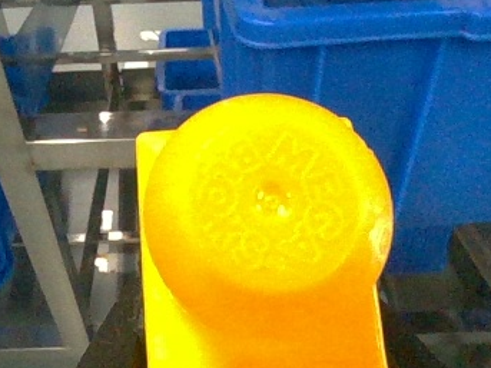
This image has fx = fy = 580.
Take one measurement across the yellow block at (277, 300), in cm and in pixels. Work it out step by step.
Real size ~ 3.0 cm
Endpoints: (143, 305), (379, 297)
Apparent size = sqrt((379 - 143)**2 + (305 - 297)**2) = 236 px
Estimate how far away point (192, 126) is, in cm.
6.8
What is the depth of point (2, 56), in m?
0.47
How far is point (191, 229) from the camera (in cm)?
6.4
